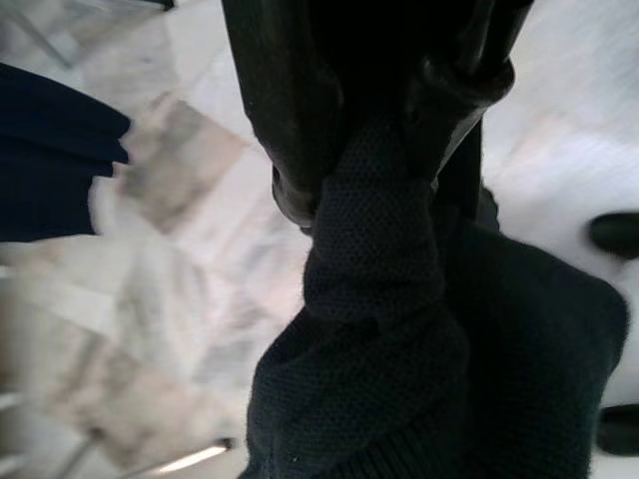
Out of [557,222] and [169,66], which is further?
[169,66]

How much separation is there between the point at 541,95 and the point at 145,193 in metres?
0.868

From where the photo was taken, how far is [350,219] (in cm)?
6.0

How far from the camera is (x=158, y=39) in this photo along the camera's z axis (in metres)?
0.968

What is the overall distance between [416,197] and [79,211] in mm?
1030

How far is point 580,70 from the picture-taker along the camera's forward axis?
2.013ft

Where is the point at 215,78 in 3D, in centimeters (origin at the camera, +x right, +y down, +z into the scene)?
(-23.5, -38.5, 90.2)

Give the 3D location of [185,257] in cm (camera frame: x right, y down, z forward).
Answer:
(-31.2, 2.5, 93.3)

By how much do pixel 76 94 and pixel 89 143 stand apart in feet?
0.312

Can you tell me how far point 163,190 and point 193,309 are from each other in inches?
11.72

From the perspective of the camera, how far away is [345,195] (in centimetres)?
6.0

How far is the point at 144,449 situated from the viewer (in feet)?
3.198

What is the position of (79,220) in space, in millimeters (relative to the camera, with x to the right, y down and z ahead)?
(-556, -63, 921)

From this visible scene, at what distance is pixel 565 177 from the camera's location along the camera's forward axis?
2.032 feet

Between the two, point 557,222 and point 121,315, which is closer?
point 557,222

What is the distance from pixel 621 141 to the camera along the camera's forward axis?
1.936 ft

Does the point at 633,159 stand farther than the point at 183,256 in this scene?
No

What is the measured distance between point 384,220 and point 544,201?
67.4 centimetres

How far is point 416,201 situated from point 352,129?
0.048ft

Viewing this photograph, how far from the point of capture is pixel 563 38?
0.623 meters

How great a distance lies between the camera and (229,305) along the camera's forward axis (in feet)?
2.910
